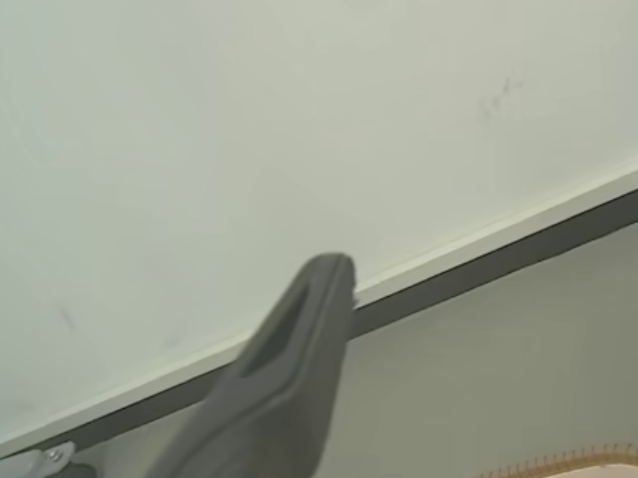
Of the spot at pixel (x=392, y=209) and the spot at pixel (x=165, y=350), the one sitting further away is the spot at pixel (x=165, y=350).
The z-distance from the camera to the spot at pixel (x=0, y=330) is 993 millimetres.
A straight line from the spot at pixel (x=0, y=330) to the spot at pixel (x=287, y=187) would be 423 millimetres long.
